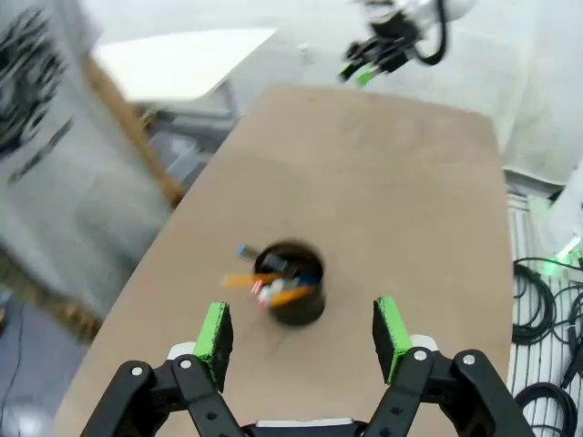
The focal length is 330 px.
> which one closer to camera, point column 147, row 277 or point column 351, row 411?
Point column 351, row 411
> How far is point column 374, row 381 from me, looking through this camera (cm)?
37.3 cm
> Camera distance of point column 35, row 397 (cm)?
111.9 cm
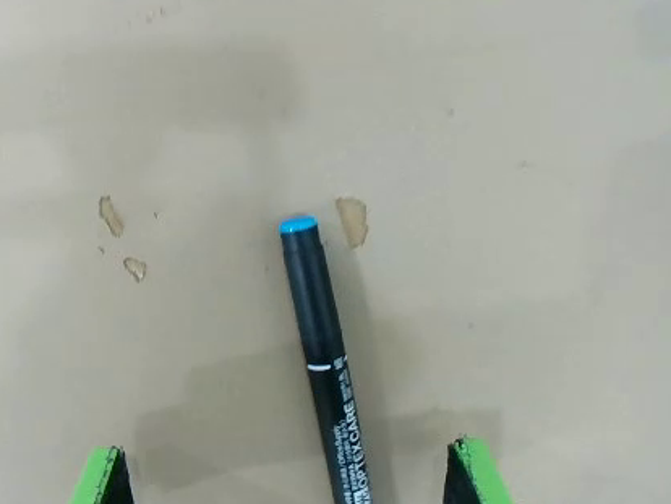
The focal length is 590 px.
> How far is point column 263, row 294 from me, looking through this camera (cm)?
14.1 cm
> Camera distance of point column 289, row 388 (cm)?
14.7 cm
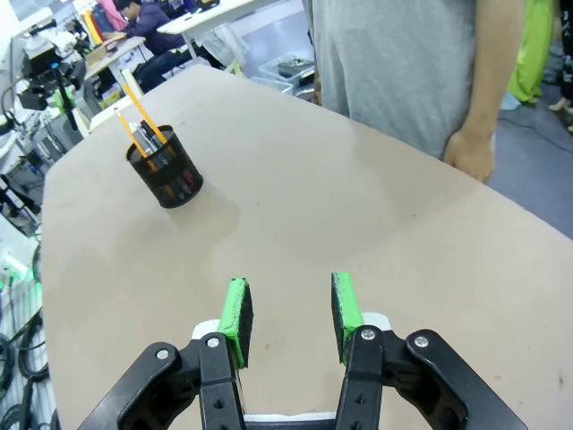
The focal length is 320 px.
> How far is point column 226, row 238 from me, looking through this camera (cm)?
39.9 cm
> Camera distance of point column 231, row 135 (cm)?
55.6 cm
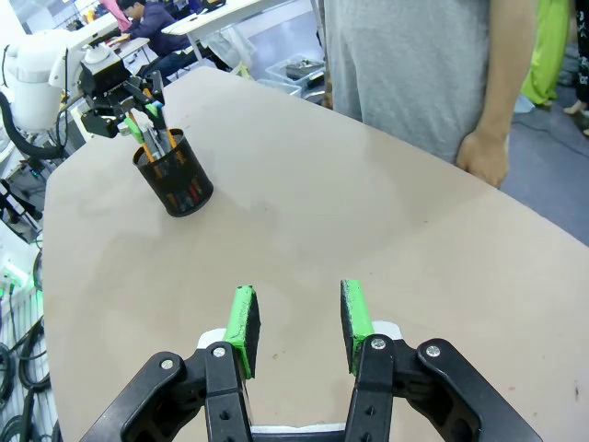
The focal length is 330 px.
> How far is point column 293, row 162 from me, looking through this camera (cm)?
47.0 cm
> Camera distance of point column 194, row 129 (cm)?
63.5 cm
